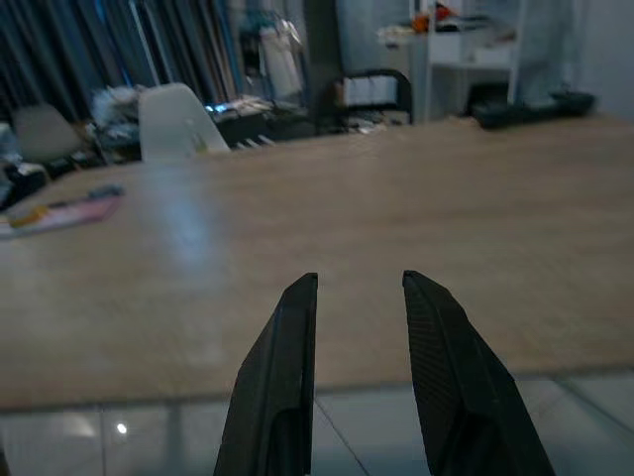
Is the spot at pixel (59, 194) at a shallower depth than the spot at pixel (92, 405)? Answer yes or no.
No.
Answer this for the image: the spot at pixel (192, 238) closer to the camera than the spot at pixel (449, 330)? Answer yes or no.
No.
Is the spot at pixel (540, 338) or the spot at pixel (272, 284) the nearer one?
spot at pixel (540, 338)
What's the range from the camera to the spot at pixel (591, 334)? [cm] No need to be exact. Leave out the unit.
27
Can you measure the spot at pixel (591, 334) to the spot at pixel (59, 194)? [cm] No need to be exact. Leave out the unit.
84
